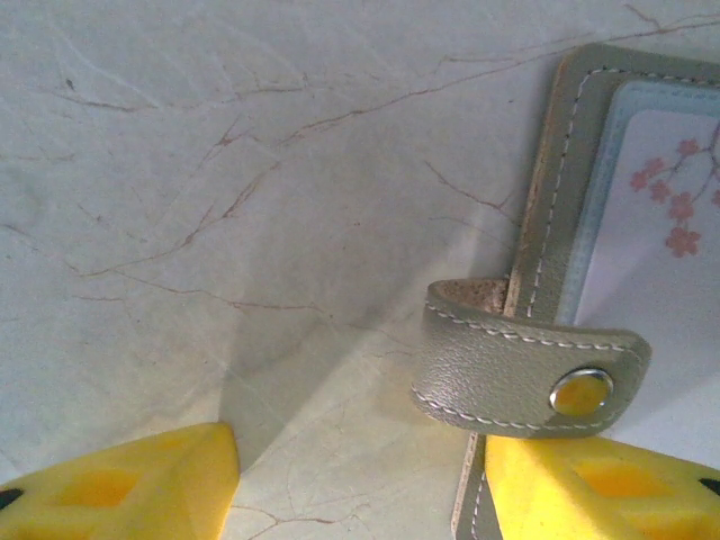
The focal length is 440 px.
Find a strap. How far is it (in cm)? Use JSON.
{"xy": [493, 368], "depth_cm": 6.5}
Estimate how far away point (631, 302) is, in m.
0.085
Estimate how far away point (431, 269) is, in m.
0.081
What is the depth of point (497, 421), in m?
0.068
